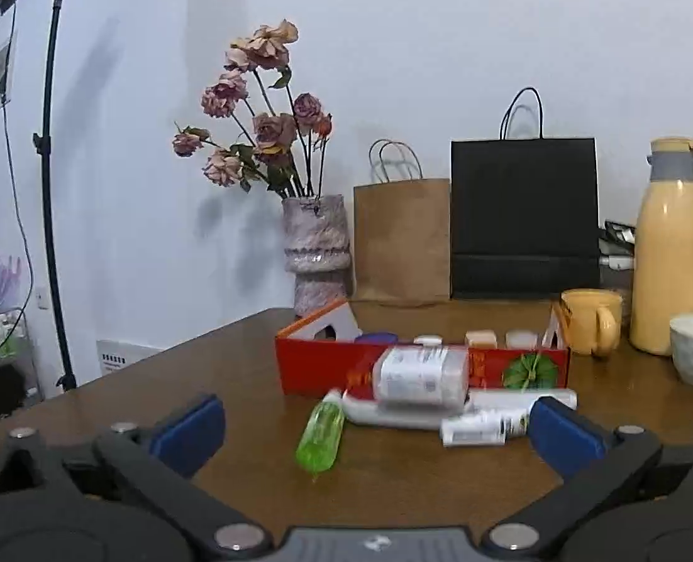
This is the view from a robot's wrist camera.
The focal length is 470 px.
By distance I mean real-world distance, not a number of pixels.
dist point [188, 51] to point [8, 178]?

115.8 cm

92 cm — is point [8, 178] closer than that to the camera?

no

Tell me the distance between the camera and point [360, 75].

91.1 cm

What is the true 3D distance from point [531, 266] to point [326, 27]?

67.2 cm

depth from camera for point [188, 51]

108.8 cm

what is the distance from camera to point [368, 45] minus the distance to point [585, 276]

20.1 cm

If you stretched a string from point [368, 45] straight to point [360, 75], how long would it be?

7.0 cm

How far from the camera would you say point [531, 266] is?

72.9 cm

